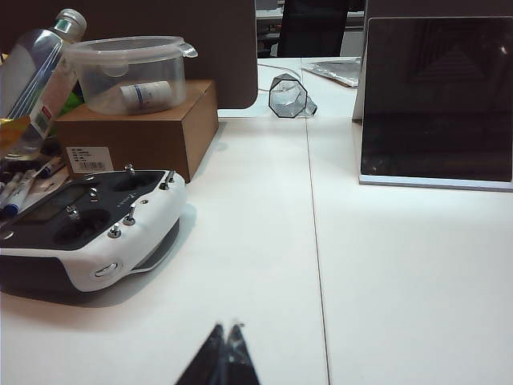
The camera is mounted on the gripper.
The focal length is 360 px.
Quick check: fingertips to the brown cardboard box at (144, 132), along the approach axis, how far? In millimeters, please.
373
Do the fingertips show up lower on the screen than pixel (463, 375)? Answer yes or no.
No
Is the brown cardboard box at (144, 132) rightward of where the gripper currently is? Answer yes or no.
No
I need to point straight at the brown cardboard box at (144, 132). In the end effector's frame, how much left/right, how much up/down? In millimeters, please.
left by 161 and down by 53
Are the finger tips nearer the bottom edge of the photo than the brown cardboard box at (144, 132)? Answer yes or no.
Yes
